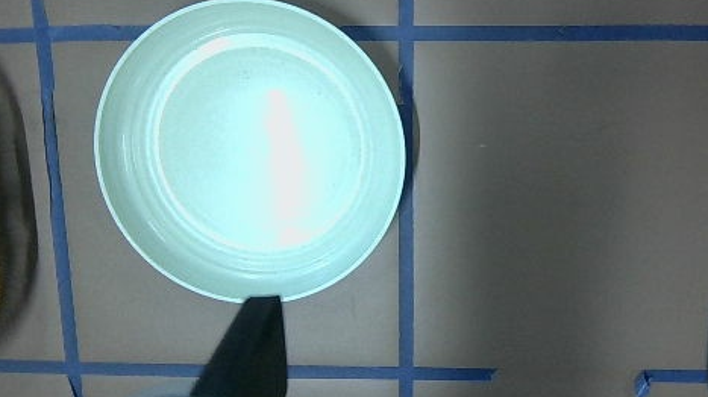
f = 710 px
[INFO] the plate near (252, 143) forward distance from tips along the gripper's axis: 30.6 cm.
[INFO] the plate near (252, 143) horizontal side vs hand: Left.
